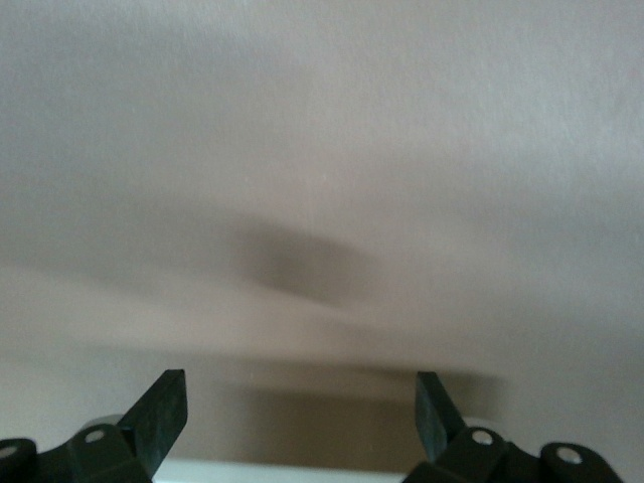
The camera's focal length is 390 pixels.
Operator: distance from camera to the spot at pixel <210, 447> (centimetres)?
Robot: 27.3 centimetres
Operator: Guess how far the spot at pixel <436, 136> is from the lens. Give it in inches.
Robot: 7.3 inches
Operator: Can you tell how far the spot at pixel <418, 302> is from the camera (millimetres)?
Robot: 218 millimetres
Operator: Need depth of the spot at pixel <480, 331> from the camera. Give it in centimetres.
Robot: 22.3 centimetres
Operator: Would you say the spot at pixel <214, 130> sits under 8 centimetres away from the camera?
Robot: nope
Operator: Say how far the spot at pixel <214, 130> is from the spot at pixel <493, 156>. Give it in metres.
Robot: 0.135 metres
